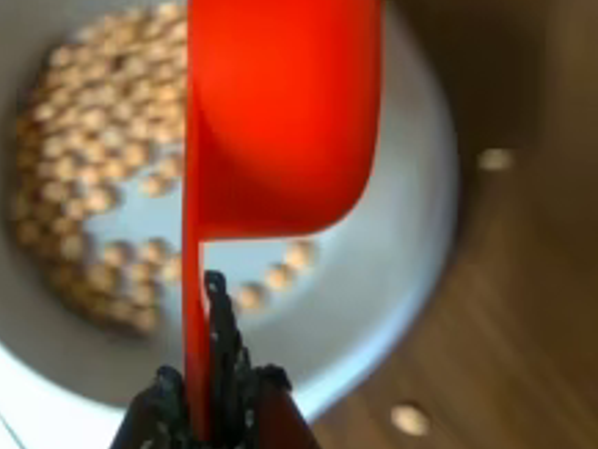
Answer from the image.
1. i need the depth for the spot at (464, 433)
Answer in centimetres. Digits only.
30
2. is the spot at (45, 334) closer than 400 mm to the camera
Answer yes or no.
yes
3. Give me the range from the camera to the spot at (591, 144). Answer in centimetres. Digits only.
31
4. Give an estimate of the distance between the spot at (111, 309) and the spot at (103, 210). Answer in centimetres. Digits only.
3
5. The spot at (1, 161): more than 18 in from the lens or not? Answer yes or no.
no
